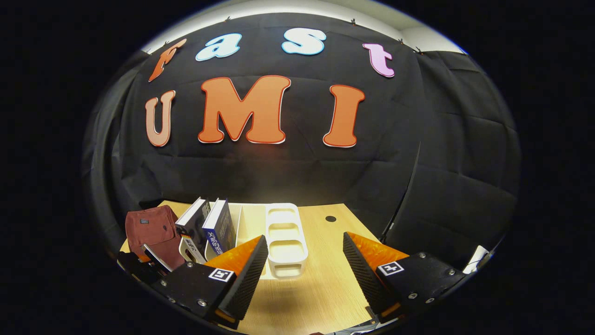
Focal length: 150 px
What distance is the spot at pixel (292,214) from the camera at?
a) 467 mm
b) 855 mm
a)
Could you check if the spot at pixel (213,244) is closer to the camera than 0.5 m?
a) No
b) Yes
b)
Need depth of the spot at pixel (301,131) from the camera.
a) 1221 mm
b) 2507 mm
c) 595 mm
c)
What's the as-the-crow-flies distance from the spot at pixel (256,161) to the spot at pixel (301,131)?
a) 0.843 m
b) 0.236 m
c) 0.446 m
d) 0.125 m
b)
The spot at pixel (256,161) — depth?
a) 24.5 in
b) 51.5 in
a)
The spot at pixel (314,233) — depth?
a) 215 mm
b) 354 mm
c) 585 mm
c)
